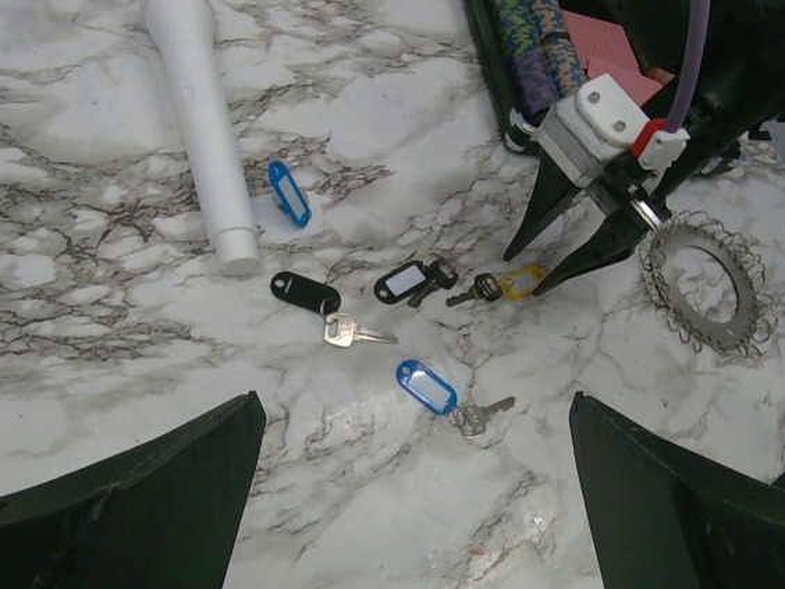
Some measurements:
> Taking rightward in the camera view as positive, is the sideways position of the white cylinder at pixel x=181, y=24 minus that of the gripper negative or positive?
Negative
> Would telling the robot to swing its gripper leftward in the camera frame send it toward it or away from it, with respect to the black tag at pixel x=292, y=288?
Toward it
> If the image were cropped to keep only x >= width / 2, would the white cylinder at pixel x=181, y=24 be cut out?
Yes
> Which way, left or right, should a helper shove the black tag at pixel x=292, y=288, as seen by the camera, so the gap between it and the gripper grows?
Left
